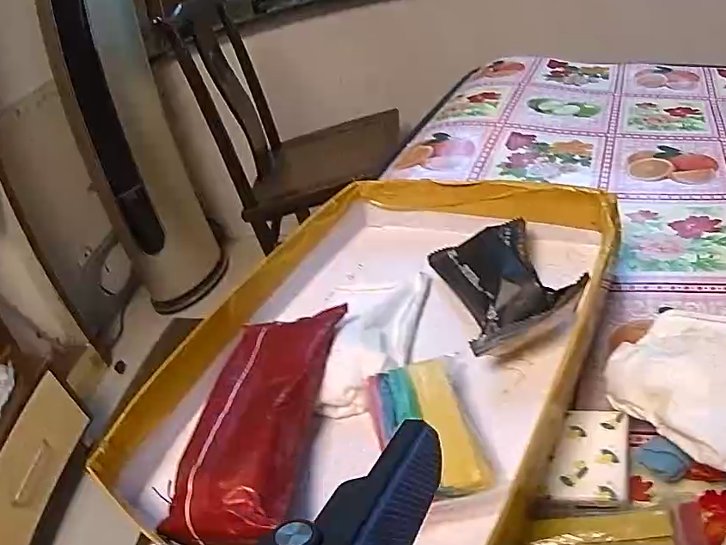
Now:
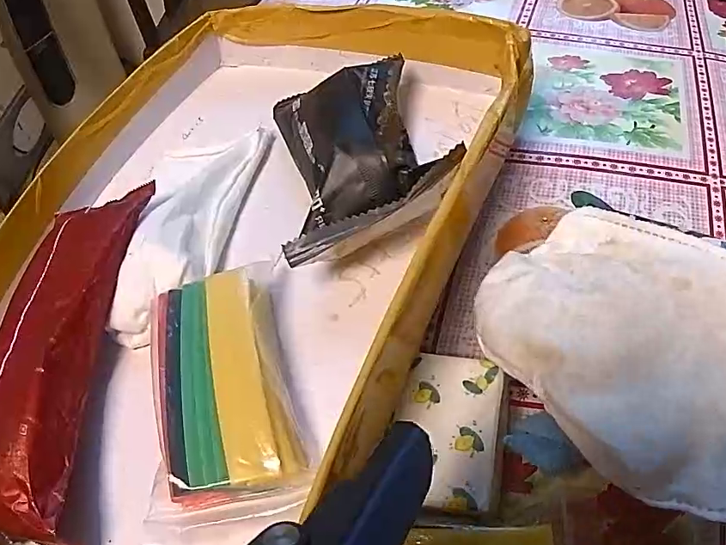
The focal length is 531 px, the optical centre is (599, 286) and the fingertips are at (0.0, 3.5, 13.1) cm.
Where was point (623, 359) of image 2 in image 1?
[708, 392]
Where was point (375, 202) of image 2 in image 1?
[533, 312]
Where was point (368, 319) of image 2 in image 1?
[533, 390]
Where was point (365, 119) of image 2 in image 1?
[518, 260]
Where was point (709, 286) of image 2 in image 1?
out of view
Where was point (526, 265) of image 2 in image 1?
[636, 347]
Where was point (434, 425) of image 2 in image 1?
[582, 450]
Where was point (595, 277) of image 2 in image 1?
[683, 347]
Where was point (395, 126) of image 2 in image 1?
[530, 268]
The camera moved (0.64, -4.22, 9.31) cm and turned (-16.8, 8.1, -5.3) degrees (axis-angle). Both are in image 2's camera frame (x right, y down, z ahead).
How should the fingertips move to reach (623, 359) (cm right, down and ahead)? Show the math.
In image 1: (708, 392)
Lens distortion: small
Corrected for the turn = (708, 392) rotated by (16.8, -8.1, 5.3) degrees = (627, 240)
Disparity in y = 240 - 359 = -119 px
Pixels from centre = 240 - 286 = -46 px
Depth = (focal length * move down - pixels from centre * move ahead) / disparity = (531 * (-4.22) - (-46) * 9.31) / (-119) = (-2240.82 - (-428.26)) / (-119) = -1812.56 / (-119) = 15.2 cm
Right of the camera = (x - centre x) * depth / focal length = (623 - 599) * 15.2 / 531 = 0.7 cm
Down from the camera = (y - centre y) * depth / focal length = (359 - 286) * 15.2 / 531 = 2.1 cm
From the fingertips = (right, down, depth) - fingertips = (0.7, 2.1, 15.2) - (0.0, 3.5, 13.1) = (0.7, -1.4, 2.1) cm
Would the fingertips close on that exact spot? no
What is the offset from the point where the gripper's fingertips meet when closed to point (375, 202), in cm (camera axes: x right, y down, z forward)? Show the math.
In image 1: (533, 312)
Lens distortion: too large to triangulate
Depth by eye ~ 17.0 cm
Right of the camera ~ -7.7 cm
Down from the camera ~ -2.9 cm
From the fingertips = (right, down, depth) - fingertips = (-7.7, -2.9, 17.0) - (0.0, 3.5, 13.1) = (-7.7, -6.4, 3.9) cm
Would the fingertips close on that exact spot? no
